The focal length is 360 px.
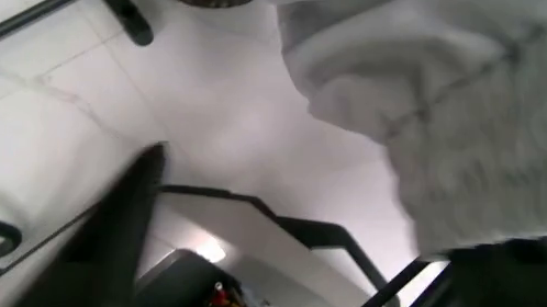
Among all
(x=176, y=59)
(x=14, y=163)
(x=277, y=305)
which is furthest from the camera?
(x=176, y=59)

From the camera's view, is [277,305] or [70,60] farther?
[70,60]

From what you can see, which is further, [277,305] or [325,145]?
[325,145]

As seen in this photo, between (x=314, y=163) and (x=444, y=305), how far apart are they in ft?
1.74

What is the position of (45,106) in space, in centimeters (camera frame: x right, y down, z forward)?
(-38.8, -8.0, 58.5)

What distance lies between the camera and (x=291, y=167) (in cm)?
70.2

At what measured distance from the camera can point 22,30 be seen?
0.59m

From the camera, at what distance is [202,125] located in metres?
0.66

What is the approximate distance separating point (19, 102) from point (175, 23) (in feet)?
1.00

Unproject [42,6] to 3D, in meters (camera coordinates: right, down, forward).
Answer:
(-0.402, -0.257, 0.600)

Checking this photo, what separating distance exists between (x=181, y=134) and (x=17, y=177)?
277mm

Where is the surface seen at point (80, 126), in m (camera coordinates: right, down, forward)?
(-0.332, -0.046, 0.597)

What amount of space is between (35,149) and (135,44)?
251 millimetres

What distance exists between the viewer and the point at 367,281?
0.47 metres

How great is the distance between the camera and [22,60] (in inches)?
23.01

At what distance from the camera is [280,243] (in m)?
0.42

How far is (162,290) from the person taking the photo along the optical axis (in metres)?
0.38

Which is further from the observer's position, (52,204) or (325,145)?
(325,145)

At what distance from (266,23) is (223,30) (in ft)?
0.29

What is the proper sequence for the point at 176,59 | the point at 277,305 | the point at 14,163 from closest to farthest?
the point at 277,305 → the point at 14,163 → the point at 176,59

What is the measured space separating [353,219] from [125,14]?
57.8 centimetres

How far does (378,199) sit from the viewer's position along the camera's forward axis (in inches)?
29.55

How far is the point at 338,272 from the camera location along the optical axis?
449 mm
